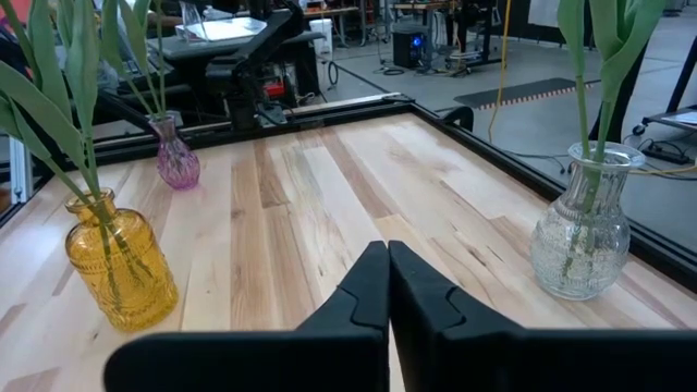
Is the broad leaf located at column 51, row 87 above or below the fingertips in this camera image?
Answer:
Above.
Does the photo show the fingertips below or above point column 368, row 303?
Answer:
Above.
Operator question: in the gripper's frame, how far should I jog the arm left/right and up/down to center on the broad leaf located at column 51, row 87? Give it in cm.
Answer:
Left 19.6 cm; up 4.4 cm.
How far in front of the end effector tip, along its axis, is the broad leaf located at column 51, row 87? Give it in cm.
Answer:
12.9 cm.
